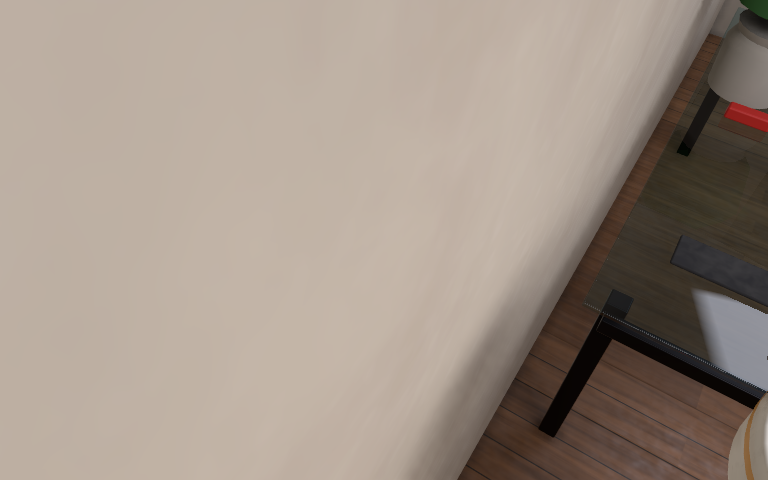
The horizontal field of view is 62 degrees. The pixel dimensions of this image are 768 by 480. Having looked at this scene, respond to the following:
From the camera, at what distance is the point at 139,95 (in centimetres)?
16.4

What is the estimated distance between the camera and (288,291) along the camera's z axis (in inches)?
11.65

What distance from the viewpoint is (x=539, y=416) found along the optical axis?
87.08 inches

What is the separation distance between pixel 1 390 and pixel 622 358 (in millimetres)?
2479

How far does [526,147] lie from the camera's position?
0.629 m

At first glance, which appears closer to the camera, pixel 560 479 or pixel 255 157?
pixel 255 157

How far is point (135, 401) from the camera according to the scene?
0.226 metres

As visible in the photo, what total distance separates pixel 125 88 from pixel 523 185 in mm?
593

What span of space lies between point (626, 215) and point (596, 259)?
348 mm

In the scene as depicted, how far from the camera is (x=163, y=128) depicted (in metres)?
0.177

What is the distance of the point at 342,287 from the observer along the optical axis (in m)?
0.355

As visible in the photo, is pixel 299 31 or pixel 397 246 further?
pixel 397 246

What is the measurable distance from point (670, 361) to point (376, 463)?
1165 millimetres

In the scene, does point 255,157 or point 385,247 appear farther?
point 385,247

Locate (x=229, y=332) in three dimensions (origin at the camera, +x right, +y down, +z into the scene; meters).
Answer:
(-0.064, 0.038, 0.264)

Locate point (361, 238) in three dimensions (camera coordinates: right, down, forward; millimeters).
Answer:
(-12, -1, 347)

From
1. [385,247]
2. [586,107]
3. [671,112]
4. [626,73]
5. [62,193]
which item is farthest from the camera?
[671,112]

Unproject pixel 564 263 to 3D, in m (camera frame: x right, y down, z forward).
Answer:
(0.540, 0.070, 1.897)

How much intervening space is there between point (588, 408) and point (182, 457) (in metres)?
2.188

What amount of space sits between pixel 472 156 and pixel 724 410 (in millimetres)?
2249

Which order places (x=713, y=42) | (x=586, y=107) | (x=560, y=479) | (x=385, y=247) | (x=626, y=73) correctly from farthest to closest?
(x=713, y=42) → (x=560, y=479) → (x=626, y=73) → (x=586, y=107) → (x=385, y=247)

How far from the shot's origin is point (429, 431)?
943mm

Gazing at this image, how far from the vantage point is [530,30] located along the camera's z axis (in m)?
0.455
